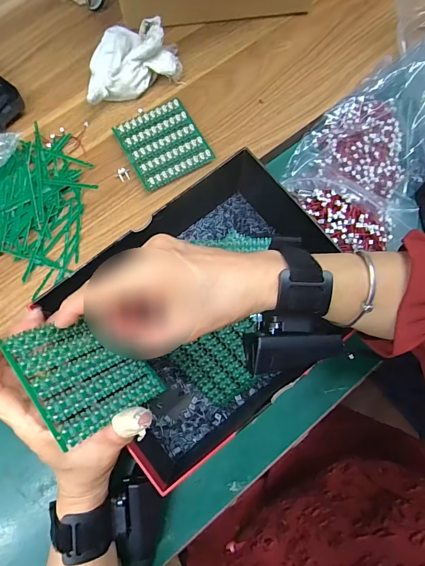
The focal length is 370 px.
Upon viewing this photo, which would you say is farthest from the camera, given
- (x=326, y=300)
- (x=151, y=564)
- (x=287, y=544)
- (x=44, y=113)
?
(x=44, y=113)

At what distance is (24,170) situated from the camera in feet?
1.283

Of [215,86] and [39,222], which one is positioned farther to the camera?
[215,86]

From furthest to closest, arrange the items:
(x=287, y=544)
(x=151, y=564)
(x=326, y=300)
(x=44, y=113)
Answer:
1. (x=44, y=113)
2. (x=151, y=564)
3. (x=287, y=544)
4. (x=326, y=300)

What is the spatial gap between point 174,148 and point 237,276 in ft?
0.720

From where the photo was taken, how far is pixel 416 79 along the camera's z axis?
1.298 ft

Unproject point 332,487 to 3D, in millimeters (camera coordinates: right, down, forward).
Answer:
(100, 169, 304)

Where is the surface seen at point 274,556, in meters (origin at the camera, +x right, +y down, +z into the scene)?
(0.048, 0.210, 0.282)

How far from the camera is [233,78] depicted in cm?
43.1

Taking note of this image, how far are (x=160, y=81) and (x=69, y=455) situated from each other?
1.296 feet

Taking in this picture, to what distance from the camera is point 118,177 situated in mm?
397

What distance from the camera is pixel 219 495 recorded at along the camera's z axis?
35.1cm

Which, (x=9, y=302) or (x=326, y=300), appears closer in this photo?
(x=326, y=300)

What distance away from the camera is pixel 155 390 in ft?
0.887

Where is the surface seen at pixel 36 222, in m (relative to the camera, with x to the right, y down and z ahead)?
(-0.180, -0.062, 0.376)

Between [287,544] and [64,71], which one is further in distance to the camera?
[64,71]

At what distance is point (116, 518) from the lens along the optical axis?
306 millimetres

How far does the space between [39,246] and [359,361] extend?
350 millimetres

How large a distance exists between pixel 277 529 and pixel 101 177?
0.372 meters

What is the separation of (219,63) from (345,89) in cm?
15.1

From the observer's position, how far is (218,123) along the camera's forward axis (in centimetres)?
41.7

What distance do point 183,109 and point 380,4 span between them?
0.968ft

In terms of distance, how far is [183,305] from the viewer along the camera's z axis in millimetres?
233
